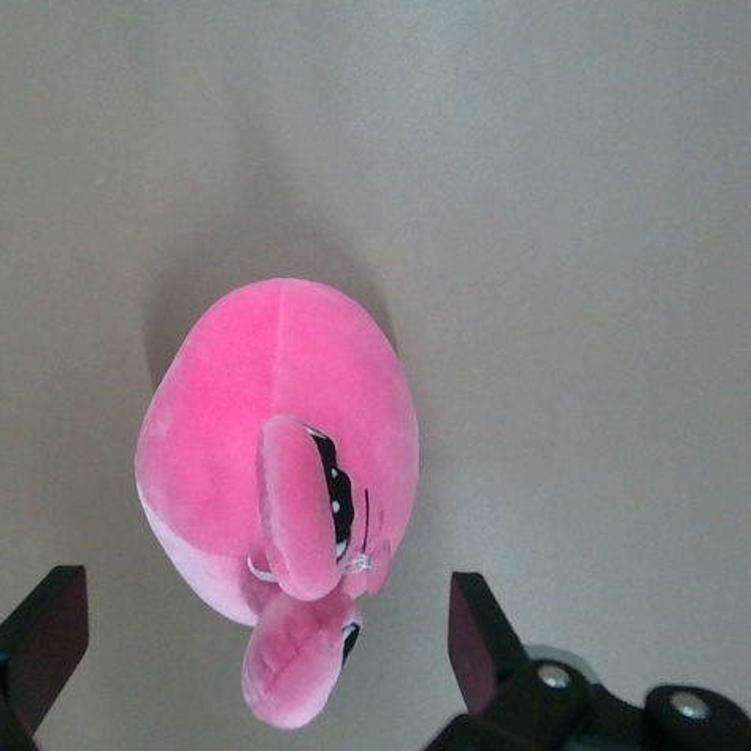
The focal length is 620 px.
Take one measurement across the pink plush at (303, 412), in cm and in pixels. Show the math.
Actual span ≈ 16.4 cm
Opposite edges: (214, 606), (355, 302)
Span in the image = √((355 − 214)² + (606 − 302)²) = 335 px
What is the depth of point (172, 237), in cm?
37.6
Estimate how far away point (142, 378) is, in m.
0.400
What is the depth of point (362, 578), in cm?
27.4
